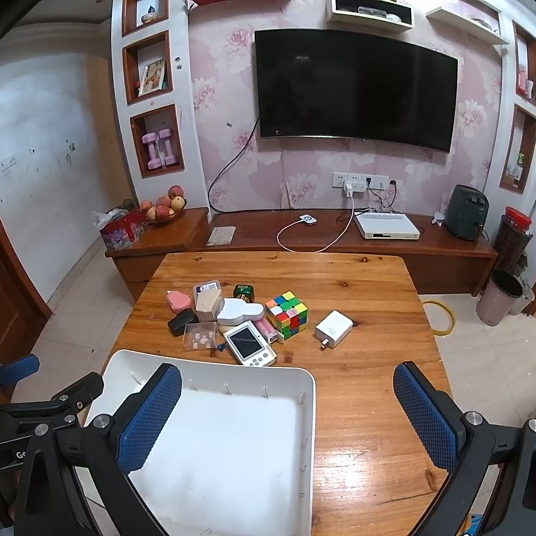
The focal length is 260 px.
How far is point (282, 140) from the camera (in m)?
1.177
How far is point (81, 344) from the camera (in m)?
1.190
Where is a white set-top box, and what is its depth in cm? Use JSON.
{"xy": [388, 227], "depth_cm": 122.3}
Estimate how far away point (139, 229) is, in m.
1.095
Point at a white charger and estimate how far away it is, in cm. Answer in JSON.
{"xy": [334, 326], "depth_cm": 43.8}
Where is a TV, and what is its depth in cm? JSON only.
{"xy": [357, 88], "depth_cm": 91.4}
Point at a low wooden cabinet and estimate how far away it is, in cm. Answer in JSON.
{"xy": [326, 239], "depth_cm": 121.6}
